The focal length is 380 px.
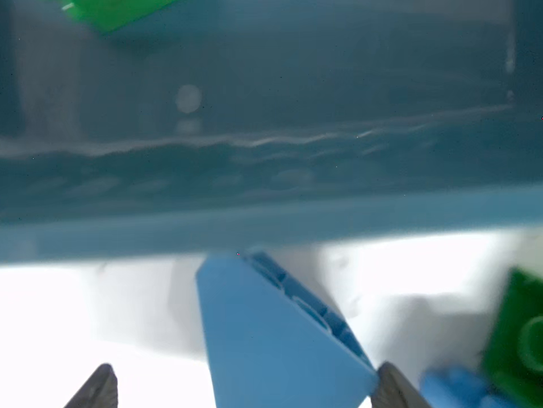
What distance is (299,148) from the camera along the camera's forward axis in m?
0.110

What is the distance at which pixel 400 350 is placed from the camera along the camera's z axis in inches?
5.01

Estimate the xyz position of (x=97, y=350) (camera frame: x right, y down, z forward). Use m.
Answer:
(-0.055, 0.042, 0.121)

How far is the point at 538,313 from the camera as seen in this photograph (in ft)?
0.393

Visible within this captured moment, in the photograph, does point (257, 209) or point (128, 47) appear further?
point (128, 47)

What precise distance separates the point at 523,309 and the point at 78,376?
0.448 ft

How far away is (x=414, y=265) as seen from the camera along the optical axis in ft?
0.408

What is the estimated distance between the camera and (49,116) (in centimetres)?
11.0

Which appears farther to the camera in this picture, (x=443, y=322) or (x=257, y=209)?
(x=443, y=322)

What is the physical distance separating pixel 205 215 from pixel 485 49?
104 mm

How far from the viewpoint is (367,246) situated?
123mm

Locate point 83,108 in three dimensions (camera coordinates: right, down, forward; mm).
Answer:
(-57, -27, 110)

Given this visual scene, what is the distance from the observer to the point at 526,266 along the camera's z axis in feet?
0.415

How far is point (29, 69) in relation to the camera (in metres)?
0.108

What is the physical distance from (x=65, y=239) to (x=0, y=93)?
0.086 m

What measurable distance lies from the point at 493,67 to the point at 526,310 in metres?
0.067

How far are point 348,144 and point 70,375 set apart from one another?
4.27 inches

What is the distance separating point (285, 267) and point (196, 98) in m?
0.055

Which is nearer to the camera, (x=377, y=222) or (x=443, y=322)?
(x=377, y=222)

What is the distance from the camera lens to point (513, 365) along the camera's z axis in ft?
0.399

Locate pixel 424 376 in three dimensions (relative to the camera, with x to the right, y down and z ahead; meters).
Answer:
(0.046, 0.048, 0.127)
